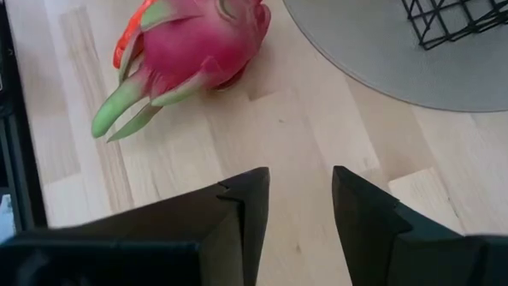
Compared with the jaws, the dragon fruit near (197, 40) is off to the left.
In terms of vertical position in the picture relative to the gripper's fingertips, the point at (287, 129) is further up.
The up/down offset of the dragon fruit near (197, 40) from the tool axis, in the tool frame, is 0.05m up.
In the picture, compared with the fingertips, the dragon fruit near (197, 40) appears higher.
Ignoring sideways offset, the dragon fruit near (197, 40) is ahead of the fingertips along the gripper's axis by 0.11m.
